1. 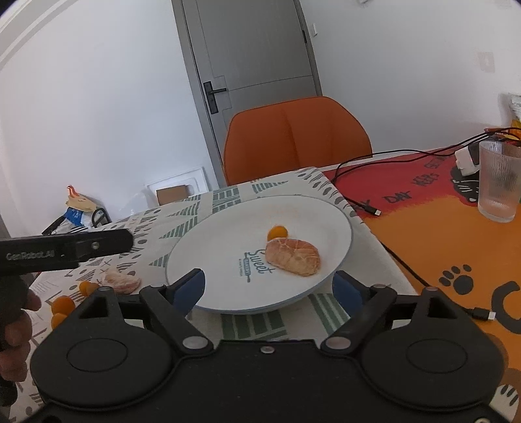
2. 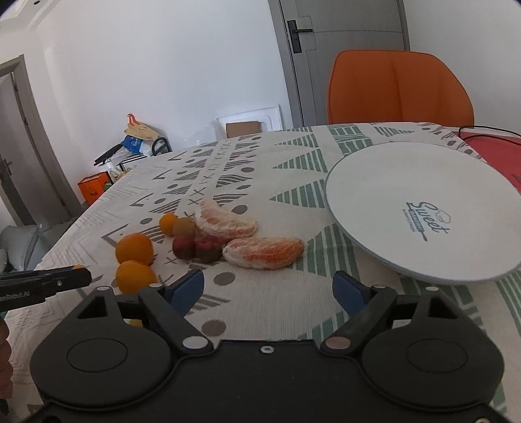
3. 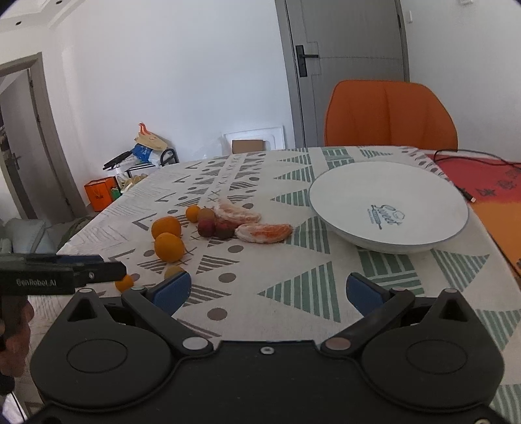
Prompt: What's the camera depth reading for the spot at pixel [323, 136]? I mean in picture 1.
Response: 0.764 m

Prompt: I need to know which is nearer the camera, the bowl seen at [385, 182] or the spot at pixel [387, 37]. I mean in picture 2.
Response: the bowl seen at [385, 182]

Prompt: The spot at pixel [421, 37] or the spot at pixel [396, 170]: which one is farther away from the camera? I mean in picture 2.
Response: the spot at pixel [421, 37]

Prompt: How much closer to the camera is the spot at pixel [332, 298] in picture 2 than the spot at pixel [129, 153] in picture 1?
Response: 1.407 m

